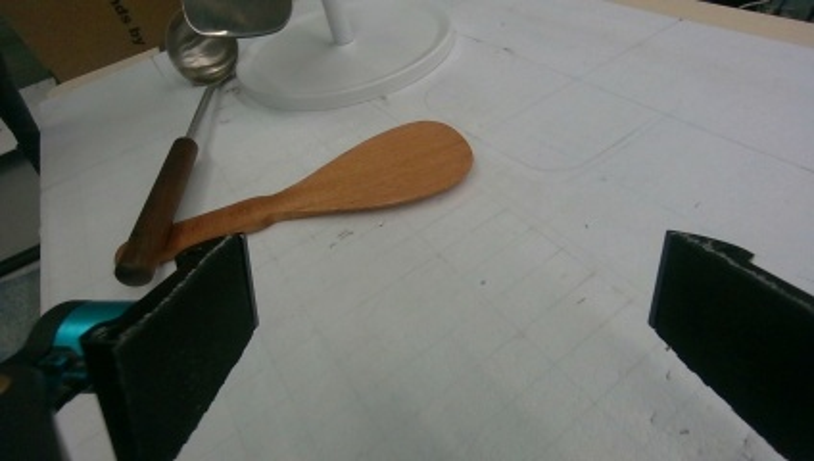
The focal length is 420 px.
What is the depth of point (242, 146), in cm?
31.9
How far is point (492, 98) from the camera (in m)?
0.31
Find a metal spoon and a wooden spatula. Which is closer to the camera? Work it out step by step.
Metal spoon: at (202, 54), depth ≈ 39.5 cm
Wooden spatula: at (411, 162), depth ≈ 26.2 cm
Compare the depths: 26.2 < 39.5
Answer: wooden spatula
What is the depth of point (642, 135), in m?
0.26
